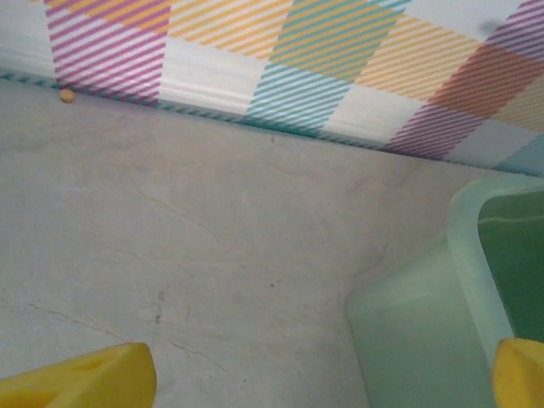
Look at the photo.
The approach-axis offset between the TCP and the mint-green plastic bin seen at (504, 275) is 32.1 cm.
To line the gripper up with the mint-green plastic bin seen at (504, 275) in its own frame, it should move 20.9 cm right and 20.7 cm down.
